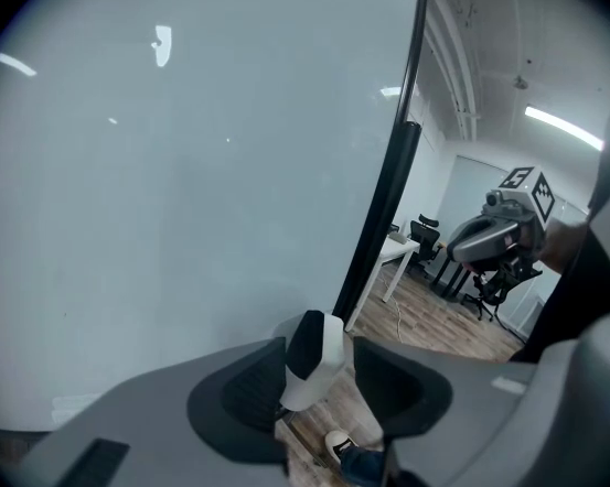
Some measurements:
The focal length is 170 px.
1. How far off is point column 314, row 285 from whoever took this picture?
0.159 metres
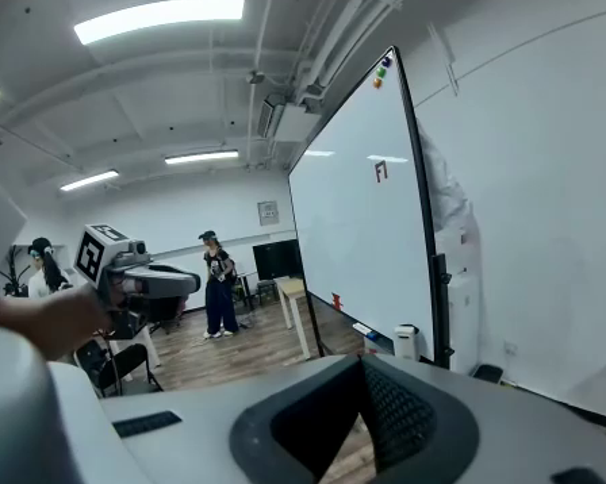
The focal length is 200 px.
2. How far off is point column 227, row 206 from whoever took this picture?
5.068 metres
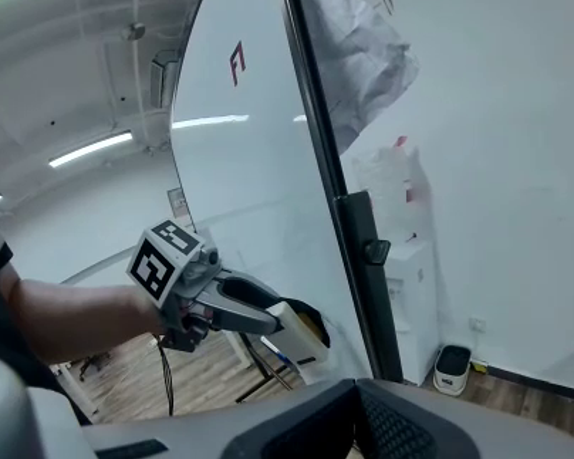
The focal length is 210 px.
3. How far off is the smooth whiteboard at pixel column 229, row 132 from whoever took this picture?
0.410 metres
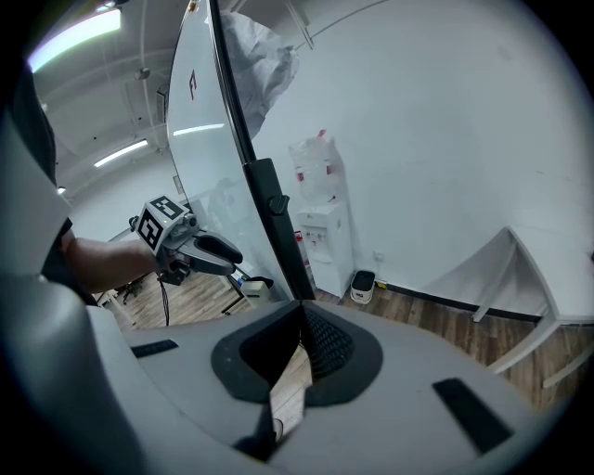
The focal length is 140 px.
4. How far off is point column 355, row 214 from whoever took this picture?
1.039 metres
